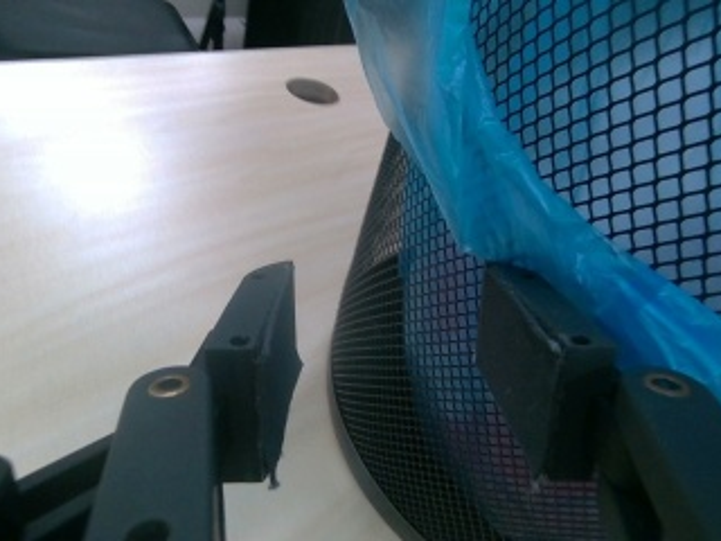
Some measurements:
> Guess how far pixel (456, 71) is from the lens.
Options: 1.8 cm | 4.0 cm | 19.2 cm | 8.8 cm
8.8 cm
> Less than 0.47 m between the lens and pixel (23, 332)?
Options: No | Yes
Yes
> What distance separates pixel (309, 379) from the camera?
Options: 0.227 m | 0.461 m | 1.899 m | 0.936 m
0.227 m
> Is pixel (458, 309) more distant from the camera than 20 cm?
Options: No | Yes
No
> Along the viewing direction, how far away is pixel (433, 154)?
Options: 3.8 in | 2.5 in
3.8 in
